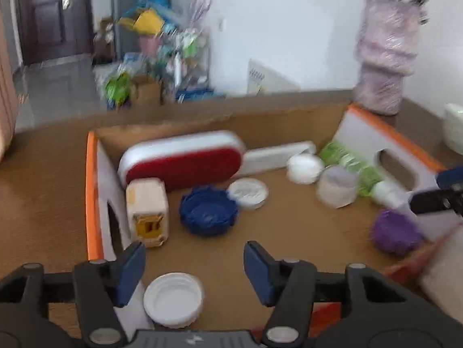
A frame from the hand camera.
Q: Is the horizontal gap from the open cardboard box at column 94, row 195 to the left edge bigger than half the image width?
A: no
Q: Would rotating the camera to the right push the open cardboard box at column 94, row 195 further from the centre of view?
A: yes
